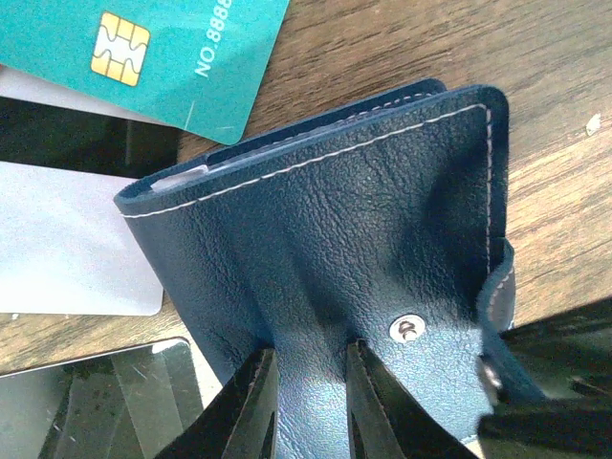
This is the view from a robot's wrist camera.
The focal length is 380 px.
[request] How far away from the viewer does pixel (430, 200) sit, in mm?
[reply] 75 mm
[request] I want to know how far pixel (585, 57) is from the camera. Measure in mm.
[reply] 104 mm
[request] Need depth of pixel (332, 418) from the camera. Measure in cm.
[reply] 10.6 cm
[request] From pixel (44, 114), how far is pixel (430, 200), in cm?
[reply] 7.9 cm
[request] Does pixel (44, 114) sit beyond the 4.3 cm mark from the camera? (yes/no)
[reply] yes
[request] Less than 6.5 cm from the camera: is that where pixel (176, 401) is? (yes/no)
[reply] no
